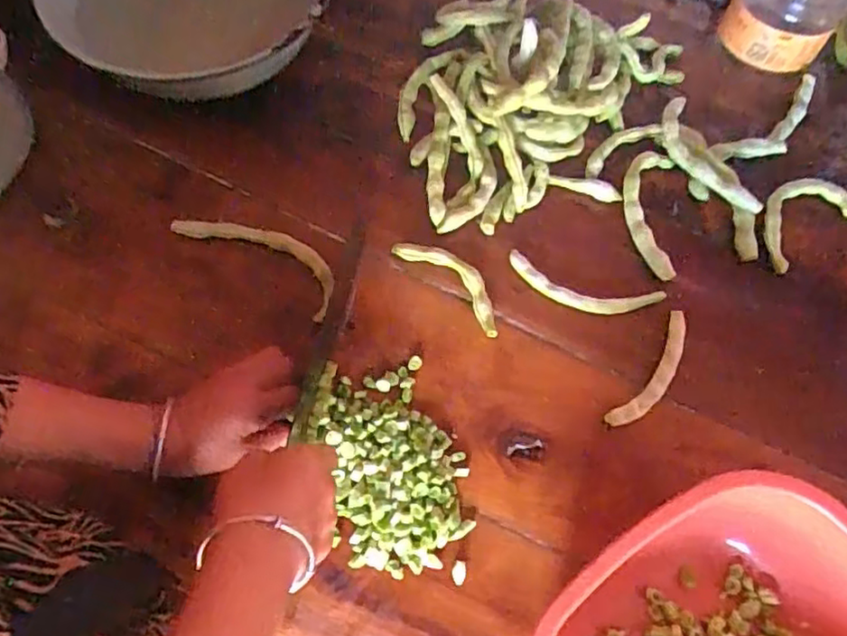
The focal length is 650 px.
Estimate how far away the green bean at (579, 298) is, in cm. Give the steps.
Endpoints: (508, 257), (661, 300)
Actual size ≈ 14.1 cm
Size in the image = sqrt((661 - 508)^2 + (300 - 257)^2) = 159 px
Distance = focal length * actual size / size in the image = 650 * 14.1 / 159 = 57.6 cm
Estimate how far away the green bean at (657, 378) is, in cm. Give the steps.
Endpoints: (683, 312), (611, 427)
Actual size ≈ 11.4 cm
Size in the image = sqrt((683 - 611)^2 + (427 - 312)^2) = 136 px
Distance = focal length * actual size / size in the image = 650 * 11.4 / 136 = 54.5 cm
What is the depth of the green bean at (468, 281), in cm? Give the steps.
Endpoints: (394, 244), (498, 334)
Actual size ≈ 12.3 cm
Size in the image = sqrt((498 - 394)^2 + (334 - 244)^2) = 138 px
Distance = focal length * actual size / size in the image = 650 * 12.3 / 138 = 57.9 cm
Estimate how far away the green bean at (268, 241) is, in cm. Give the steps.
Endpoints: (173, 219), (325, 316)
Actual size ≈ 16.2 cm
Size in the image = sqrt((325 - 173)^2 + (316 - 219)^2) = 180 px
Distance = focal length * actual size / size in the image = 650 * 16.2 / 180 = 58.5 cm
